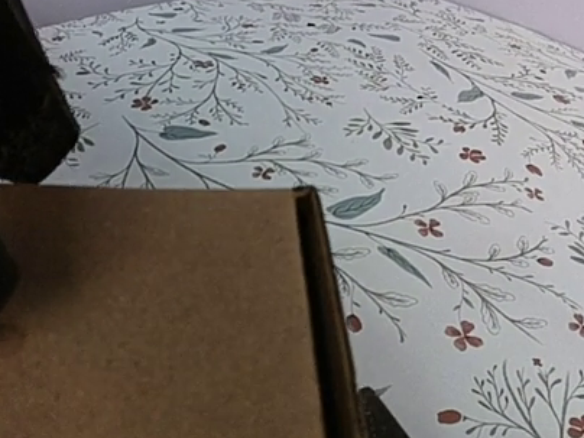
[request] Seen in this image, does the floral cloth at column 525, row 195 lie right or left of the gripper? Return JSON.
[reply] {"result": "right"}
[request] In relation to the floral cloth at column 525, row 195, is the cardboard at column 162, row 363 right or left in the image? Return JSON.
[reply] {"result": "left"}
